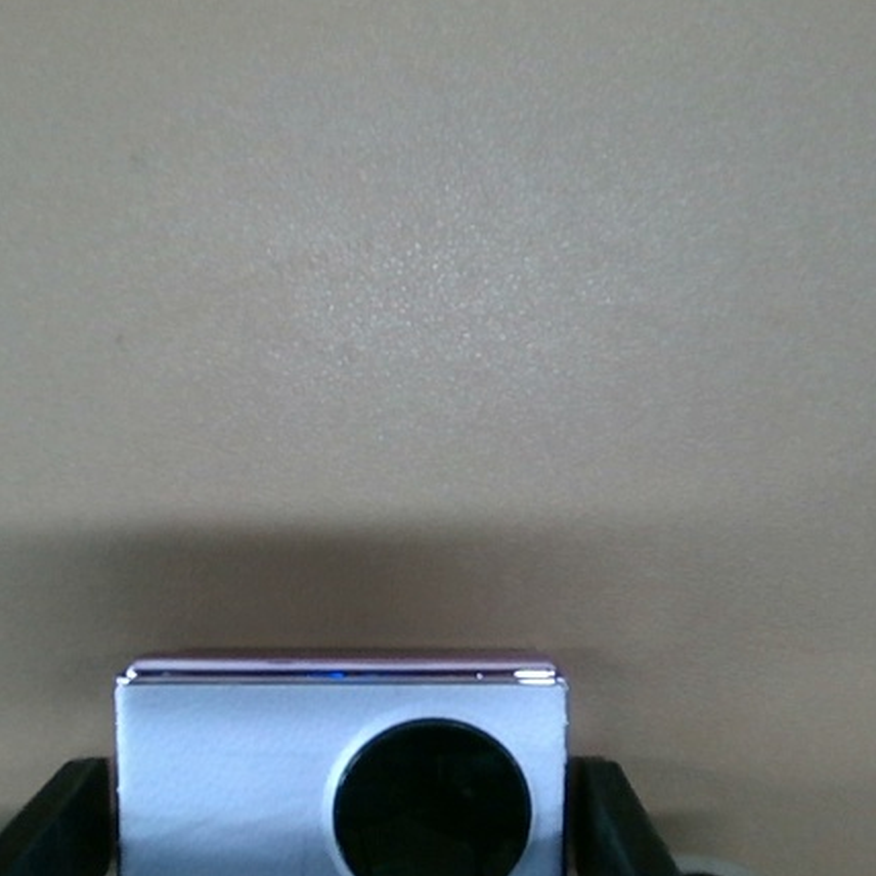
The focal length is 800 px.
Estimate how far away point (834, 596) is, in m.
0.143
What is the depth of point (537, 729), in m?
0.128
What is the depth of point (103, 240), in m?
0.137
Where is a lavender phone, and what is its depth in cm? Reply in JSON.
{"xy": [342, 797], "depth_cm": 12.7}
